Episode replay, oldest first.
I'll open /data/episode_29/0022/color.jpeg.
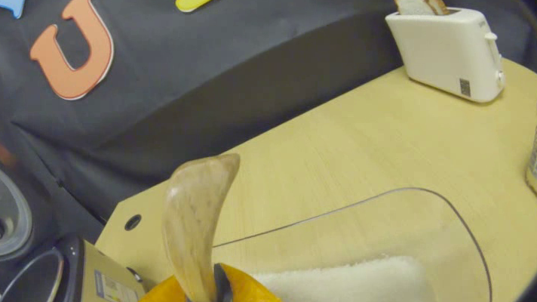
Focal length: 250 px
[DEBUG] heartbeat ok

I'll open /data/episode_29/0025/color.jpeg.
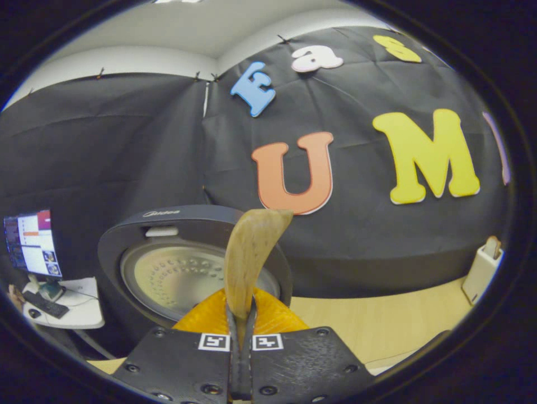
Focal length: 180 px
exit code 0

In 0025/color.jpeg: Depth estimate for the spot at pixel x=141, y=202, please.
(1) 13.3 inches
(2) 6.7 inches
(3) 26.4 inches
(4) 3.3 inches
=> 3
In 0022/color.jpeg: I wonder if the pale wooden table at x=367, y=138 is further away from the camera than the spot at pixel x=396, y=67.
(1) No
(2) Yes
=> 1
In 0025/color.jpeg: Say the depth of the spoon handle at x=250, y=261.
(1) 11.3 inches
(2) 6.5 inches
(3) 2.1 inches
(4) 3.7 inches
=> 4
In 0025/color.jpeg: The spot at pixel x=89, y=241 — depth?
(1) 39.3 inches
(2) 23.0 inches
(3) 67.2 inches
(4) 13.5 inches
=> 2
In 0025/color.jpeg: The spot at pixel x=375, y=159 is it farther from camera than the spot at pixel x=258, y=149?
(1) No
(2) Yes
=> 1
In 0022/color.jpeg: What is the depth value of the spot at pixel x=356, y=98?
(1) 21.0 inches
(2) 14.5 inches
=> 1
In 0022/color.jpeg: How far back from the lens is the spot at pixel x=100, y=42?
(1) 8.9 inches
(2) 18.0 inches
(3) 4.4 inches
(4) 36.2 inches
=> 2
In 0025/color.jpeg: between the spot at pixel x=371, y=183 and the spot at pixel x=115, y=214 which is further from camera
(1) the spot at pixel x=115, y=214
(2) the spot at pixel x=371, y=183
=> 1
